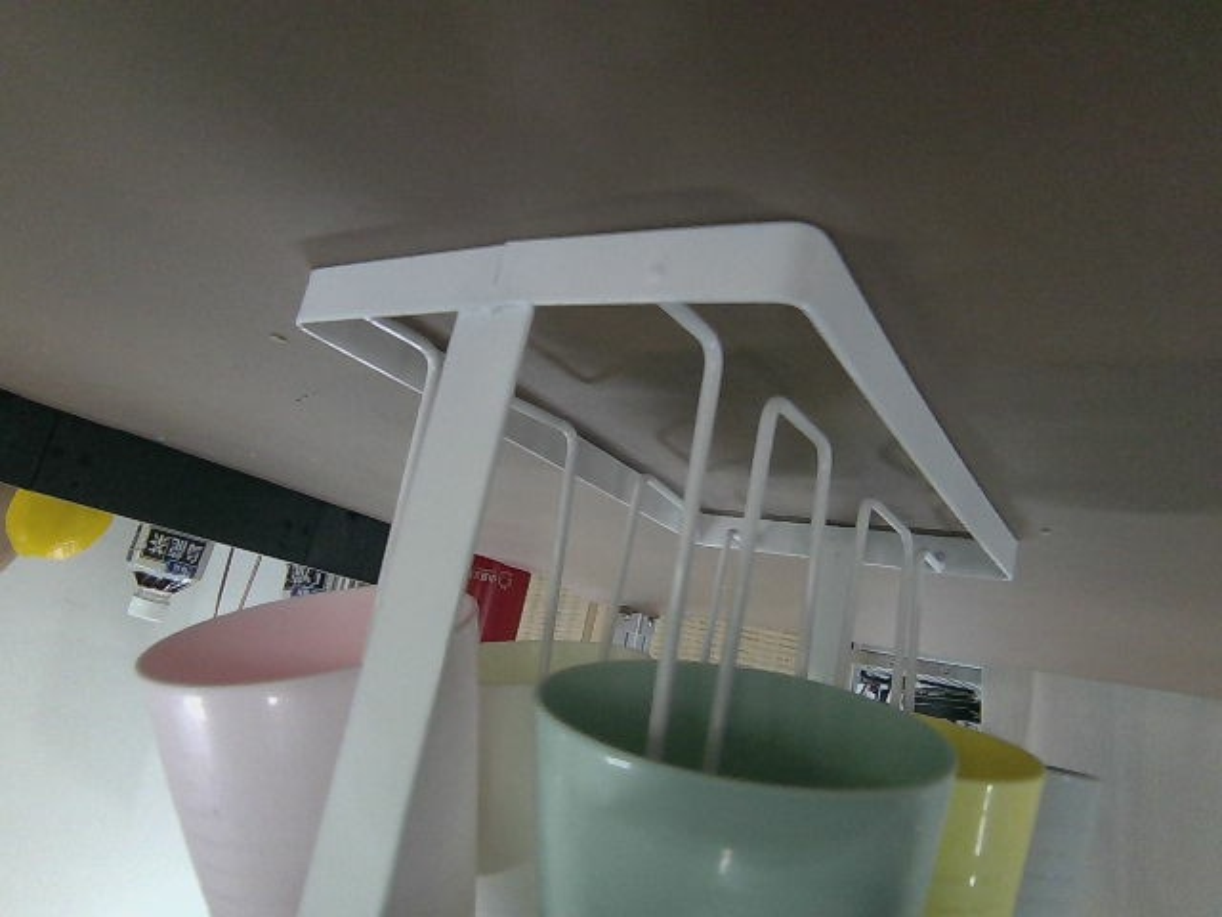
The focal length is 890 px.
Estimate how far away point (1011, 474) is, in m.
0.239
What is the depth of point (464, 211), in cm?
16.1
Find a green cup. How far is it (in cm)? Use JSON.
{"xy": [821, 812], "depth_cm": 13.9}
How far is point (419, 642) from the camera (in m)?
0.163
